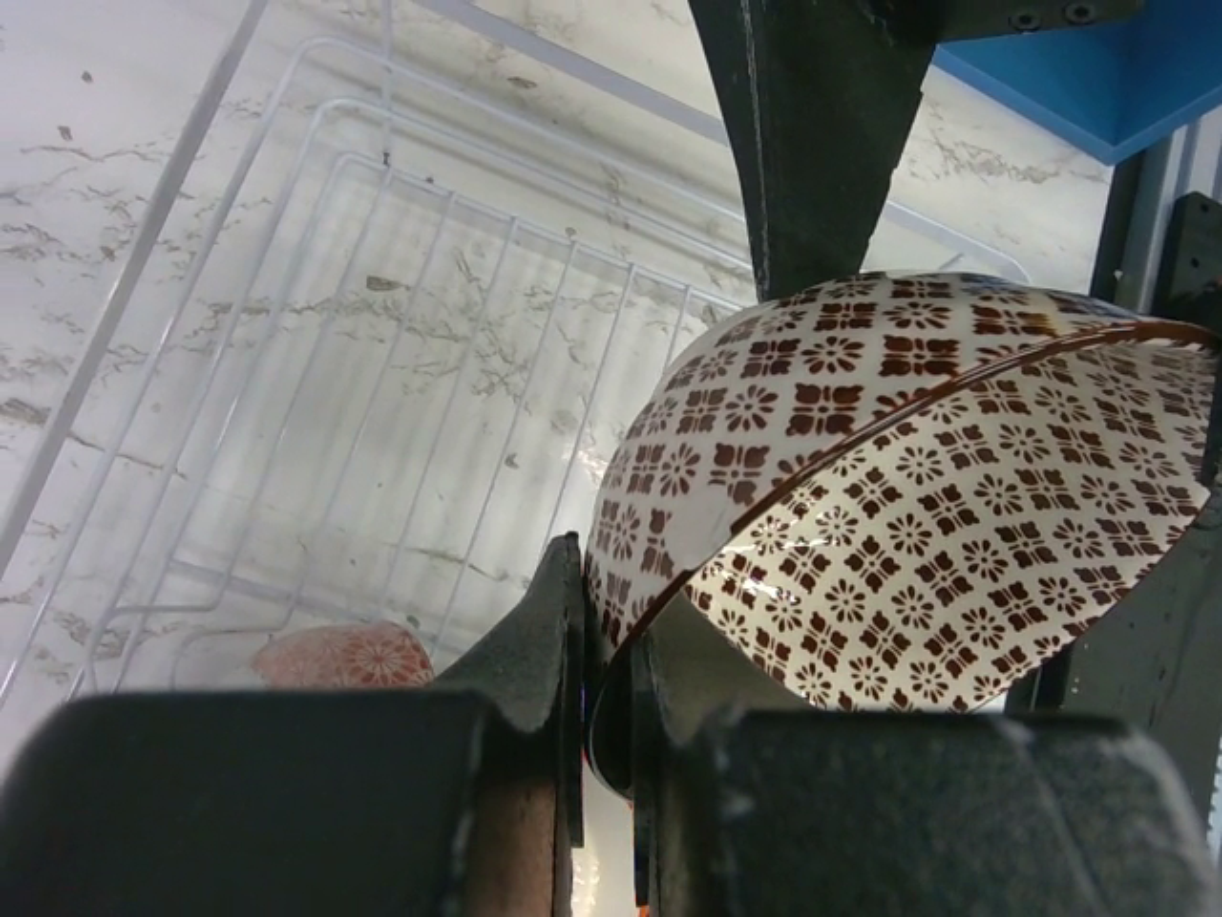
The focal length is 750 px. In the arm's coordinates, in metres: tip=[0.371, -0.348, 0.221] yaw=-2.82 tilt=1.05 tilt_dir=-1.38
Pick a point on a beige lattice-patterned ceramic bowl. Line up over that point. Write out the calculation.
Beige lattice-patterned ceramic bowl: at (902, 482)
Spot straight below the gripper: (613, 554)
Error right in the image ≈ 0.067 m
Error up in the image ≈ 0.017 m
Image right, in the arm's axes = (cos(yaw), sin(yaw)) = (cos(-2.82), sin(-2.82)) = (-0.949, -0.316)
Image up, in the arm's axes = (-sin(yaw), cos(yaw)) = (0.316, -0.949)
Move = error right × image right + error up × image up = 0.067 × (-0.949, -0.316) + 0.017 × (0.316, -0.949) = (-0.058, -0.037) m
New position = tip + move = (0.371, -0.348) + (-0.058, -0.037) = (0.313, -0.385) m
Distance to move = √((-0.058)² + (-0.037)²) = 0.069 m
Lined up before moving (within 0.02 m)? 0.069 ≥ 0.02, so no
